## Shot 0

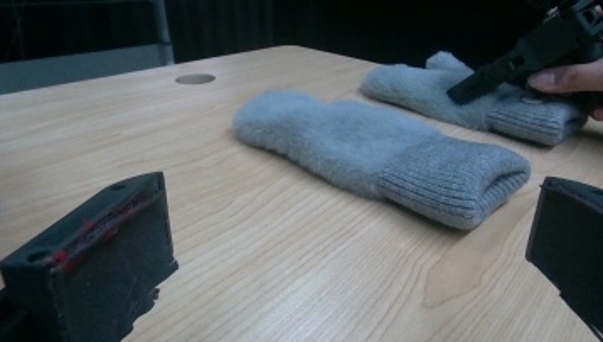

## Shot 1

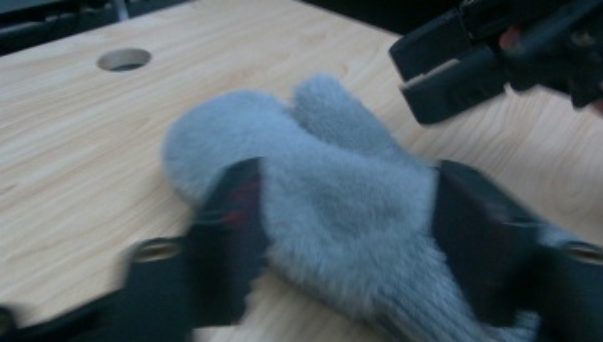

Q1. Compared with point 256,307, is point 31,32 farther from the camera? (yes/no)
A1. Yes

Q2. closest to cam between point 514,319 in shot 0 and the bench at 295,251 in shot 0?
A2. Going with point 514,319 in shot 0.

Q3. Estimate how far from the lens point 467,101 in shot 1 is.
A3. It's 165 millimeters away.

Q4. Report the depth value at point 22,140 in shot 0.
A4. Point 22,140 in shot 0 sits about 310 millimeters away.

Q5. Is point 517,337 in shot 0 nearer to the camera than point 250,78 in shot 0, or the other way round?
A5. Point 517,337 in shot 0 is nearer.

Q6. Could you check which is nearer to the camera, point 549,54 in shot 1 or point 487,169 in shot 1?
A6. Point 549,54 in shot 1, I think.

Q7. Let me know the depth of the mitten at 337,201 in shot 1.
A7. Close to 168 millimeters.

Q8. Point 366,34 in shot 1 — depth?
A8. About 435 millimeters.

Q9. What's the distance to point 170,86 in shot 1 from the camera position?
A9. Roughly 335 millimeters.

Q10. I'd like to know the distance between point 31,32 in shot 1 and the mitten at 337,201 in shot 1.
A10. That's roughly 2025 millimeters.

